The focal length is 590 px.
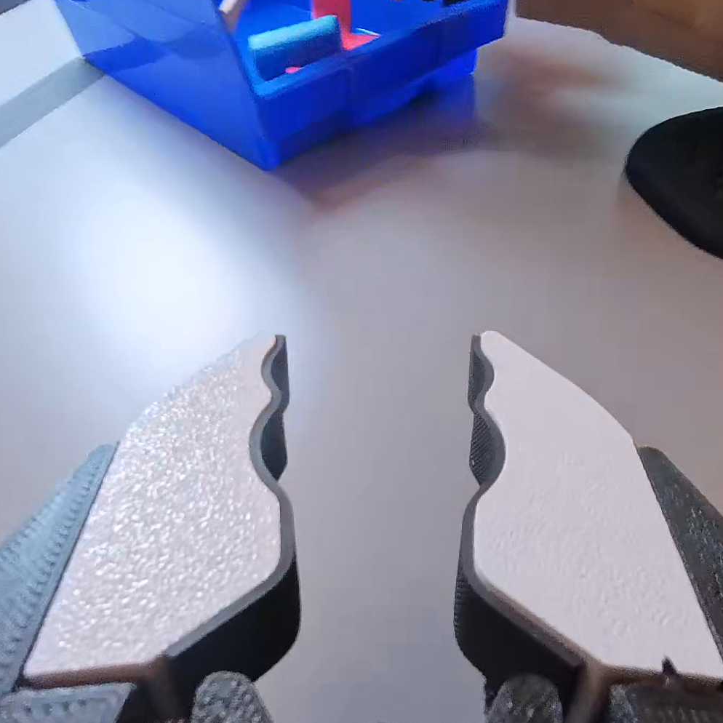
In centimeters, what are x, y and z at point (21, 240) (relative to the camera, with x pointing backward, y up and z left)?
(-32.5, 6.5, 18.3)

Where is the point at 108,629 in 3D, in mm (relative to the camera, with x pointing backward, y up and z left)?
(-66, -30, 28)

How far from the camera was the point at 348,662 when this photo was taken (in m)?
0.17

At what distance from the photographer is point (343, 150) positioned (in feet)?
1.21

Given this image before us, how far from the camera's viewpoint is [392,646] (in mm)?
170

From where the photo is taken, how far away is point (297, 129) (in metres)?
0.34

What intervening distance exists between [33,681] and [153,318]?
8.99 inches

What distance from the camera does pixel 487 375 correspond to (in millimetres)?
112

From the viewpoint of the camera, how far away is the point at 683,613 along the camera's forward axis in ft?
0.22

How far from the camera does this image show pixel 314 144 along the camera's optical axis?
368 mm

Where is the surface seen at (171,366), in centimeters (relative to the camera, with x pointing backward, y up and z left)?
(-25.3, -0.2, 8.1)

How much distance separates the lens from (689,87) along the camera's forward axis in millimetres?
394

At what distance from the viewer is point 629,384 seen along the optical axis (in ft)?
0.75
